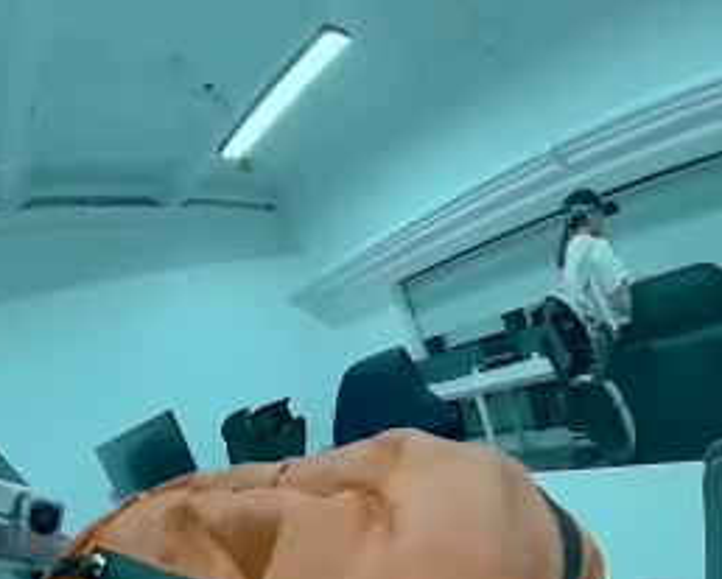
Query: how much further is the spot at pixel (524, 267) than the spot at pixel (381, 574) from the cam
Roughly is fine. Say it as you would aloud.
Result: three hundred forty-one centimetres
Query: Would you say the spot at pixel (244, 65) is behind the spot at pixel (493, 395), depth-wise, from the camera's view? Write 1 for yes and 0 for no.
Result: 0
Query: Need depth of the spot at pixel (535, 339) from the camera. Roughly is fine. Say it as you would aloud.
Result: three hundred twenty-seven centimetres
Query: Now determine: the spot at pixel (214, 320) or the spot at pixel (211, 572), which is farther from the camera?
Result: the spot at pixel (214, 320)
